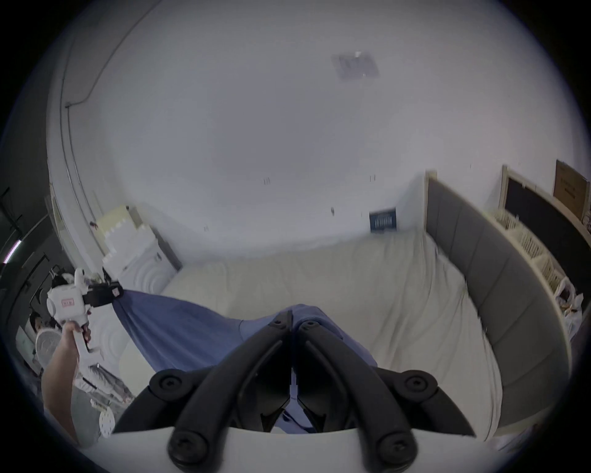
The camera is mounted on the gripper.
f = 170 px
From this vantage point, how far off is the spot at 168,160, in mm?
1013 mm.
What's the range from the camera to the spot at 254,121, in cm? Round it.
83 cm.
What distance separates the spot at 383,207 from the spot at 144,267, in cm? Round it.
192 cm.
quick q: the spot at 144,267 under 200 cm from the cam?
Yes.
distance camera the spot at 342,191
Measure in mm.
978 mm.
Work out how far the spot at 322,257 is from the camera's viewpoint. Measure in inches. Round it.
39 in.
